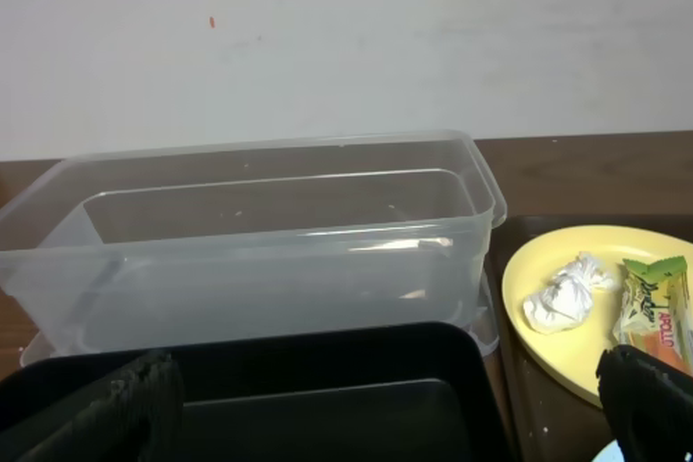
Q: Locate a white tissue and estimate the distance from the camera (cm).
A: (563, 296), 30.8 cm
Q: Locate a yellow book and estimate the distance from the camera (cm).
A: I can't find the yellow book in this picture.
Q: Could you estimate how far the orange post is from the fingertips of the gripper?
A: I can't answer that: there isn't an orange post in the photo.
